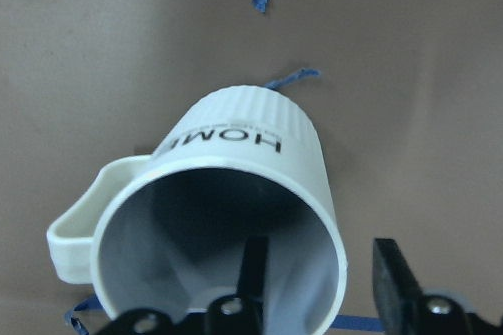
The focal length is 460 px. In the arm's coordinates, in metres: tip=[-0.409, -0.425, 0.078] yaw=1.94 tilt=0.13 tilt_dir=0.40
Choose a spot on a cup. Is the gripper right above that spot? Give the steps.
Cup: pixel (157, 231)
Going straight down, the gripper lands at: (319, 265)
Error right in the image ≈ -0.065 m
Error up in the image ≈ -0.006 m (as if seen from straight overhead; perspective puts the point's pixel above the landing spot)
Image right, in the arm's axes = (cos(yaw), sin(yaw)) = (cos(1.94), sin(1.94)) = (-0.361, 0.933)
Image up, in the arm's axes = (-sin(yaw), cos(yaw)) = (-0.933, -0.361)
Move = error right × image right + error up × image up = -0.065 × (-0.361, 0.933) + (-0.006) × (-0.933, -0.361) = (0.029, -0.058) m
Goal = tip + move = (-0.409, -0.425) + (0.029, -0.058) = (-0.380, -0.483) m
Distance to move = √(0.029² + (-0.058)²) = 0.065 m
Lined up (within 0.02 m)? 0.065 ≥ 0.02, so no
